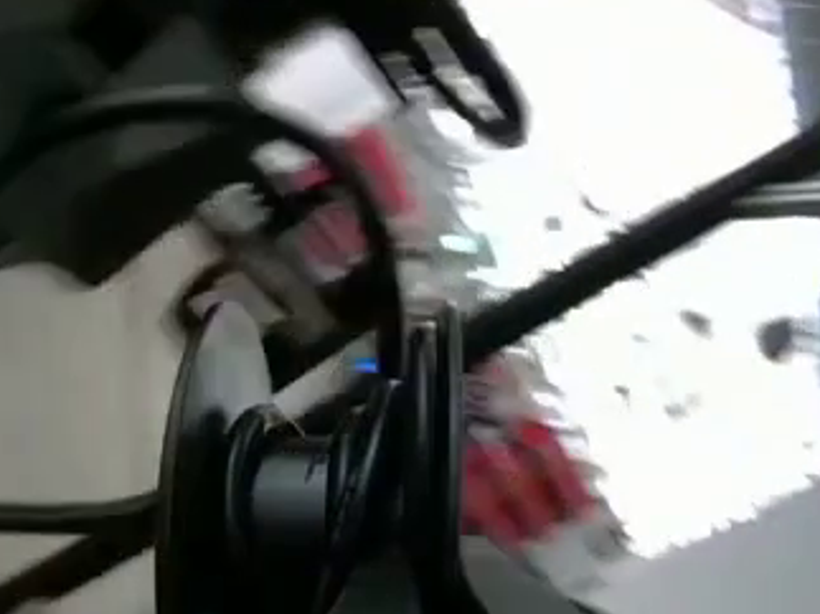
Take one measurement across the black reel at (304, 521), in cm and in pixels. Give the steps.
Real span ≈ 4.0 cm
Opposite edges: (159, 518), (456, 525)
Span in the image = √((456 − 159)² + (525 − 518)²) = 297 px
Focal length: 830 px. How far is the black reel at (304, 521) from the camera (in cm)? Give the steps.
Depth = focal length × real span / span in the image = 830 × 4.0 / 297 = 11.2 cm
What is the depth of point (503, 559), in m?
0.095
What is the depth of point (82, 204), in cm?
17.5
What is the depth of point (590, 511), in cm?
362.0
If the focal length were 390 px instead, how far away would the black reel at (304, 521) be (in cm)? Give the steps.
Depth = focal length × real span / span in the image = 390 × 4.0 / 297 = 5.3 cm
